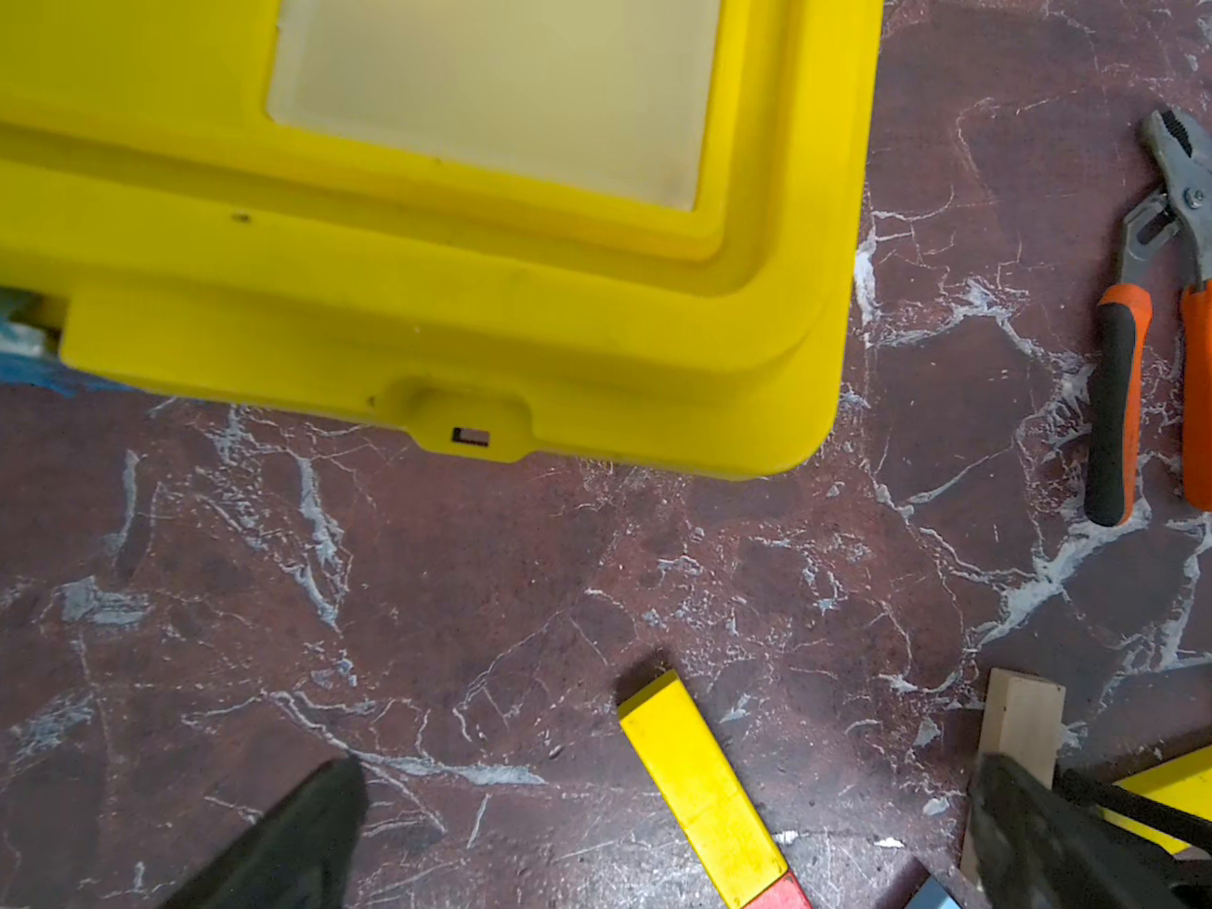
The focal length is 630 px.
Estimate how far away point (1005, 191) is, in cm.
31.5
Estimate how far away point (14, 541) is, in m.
0.242
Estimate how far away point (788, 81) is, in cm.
10.7
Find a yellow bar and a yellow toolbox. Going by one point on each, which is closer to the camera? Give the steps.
Yellow bar: at (662, 723), depth ≈ 26.0 cm
Yellow toolbox: at (520, 259), depth ≈ 10.1 cm
Comparison: 10.1 < 26.0
Closer: yellow toolbox
